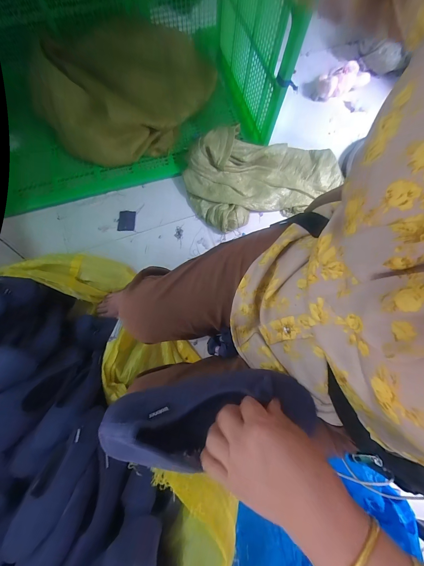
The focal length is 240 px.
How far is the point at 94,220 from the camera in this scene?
0.906 metres

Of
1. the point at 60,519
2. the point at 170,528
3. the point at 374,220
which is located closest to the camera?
the point at 374,220

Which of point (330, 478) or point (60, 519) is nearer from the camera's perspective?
point (330, 478)

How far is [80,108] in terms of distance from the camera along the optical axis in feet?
2.568

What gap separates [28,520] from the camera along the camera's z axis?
17.92 inches

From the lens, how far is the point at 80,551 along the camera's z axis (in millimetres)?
435

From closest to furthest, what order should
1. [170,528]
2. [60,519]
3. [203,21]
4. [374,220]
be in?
[374,220] → [60,519] → [170,528] → [203,21]

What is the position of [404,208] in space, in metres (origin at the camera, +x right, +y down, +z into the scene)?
(0.141, -0.054, 0.179)

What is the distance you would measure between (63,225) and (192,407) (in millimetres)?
861

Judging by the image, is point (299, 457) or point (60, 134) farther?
point (60, 134)

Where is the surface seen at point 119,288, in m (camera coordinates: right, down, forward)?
(-0.304, 0.019, 0.801)

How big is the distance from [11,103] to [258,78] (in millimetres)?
947

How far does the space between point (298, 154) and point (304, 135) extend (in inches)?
6.21

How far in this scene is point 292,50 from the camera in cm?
67.9

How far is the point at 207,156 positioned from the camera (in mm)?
891

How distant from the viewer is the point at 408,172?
0.175 meters

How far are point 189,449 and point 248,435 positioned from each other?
114mm

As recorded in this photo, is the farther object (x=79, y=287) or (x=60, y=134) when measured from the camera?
(x=60, y=134)

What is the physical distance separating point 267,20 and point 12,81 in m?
0.977

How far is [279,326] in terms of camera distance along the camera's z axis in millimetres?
333

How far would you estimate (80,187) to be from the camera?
3.076ft

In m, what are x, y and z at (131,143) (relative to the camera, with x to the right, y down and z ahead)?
(-0.286, -0.495, 0.869)

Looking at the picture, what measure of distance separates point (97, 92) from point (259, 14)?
1.814 feet
